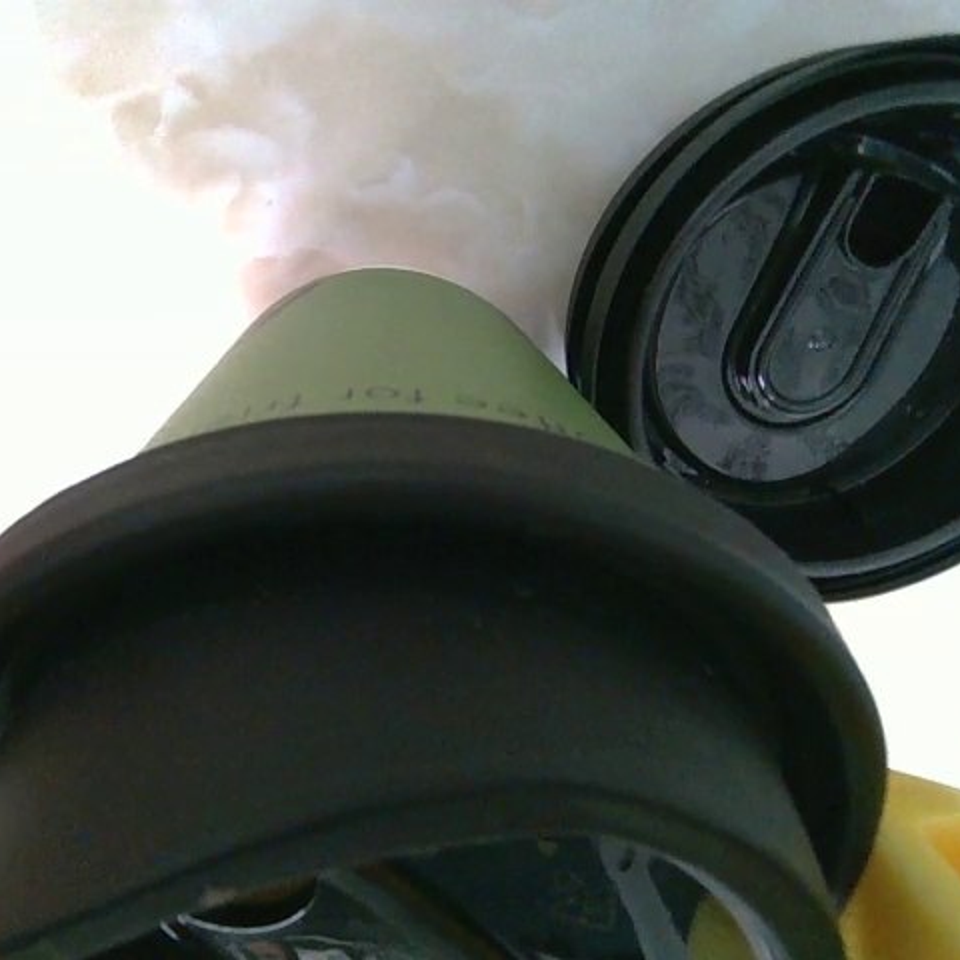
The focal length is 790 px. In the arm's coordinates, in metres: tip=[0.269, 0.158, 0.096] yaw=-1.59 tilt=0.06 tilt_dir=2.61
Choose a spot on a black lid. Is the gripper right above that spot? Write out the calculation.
Black lid: pixel (379, 641)
Where the gripper would land: (391, 454)
Gap right in the picture ≈ -0.001 m
Gap up in the picture ≈ 0.039 m (as if seen from straight overhead; perspective puts the point's pixel below the landing spot)
Picture right, in the arm's axes = (cos(yaw), sin(yaw)) = (cos(-1.59), sin(-1.59)) = (-0.019, -1.000)
Picture up, in the arm's axes = (-sin(yaw), cos(yaw)) = (1.000, -0.019)
Move = gap right * picture right + gap up * picture up = -0.001 * (-0.019, -1.000) + 0.039 * (1.000, -0.019) = (0.039, 0.000) m
Target = tip + move = (0.269, 0.158) + (0.039, 0.000) = (0.308, 0.158) m
Length of the move = sqrt(0.039^2 + 0.000^2) = 0.039 m
Lined up (within 0.02 m)? 0.039 >= 0.02, so no
